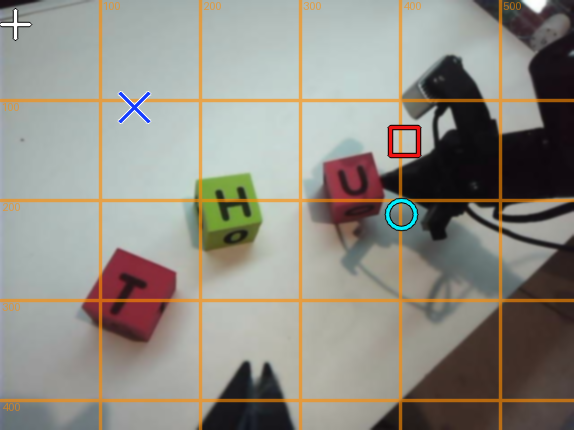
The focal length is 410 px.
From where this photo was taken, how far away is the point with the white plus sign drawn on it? Close to 44.0 cm.
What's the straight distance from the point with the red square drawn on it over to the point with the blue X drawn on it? Approximately 32.0 cm.
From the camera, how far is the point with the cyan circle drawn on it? 46.8 cm or so.
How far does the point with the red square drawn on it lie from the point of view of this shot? Looks like 51.7 cm.
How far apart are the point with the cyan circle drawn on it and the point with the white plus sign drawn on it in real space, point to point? Estimated: 47.4 cm.
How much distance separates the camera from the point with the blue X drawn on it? I'd estimate 43.5 cm.
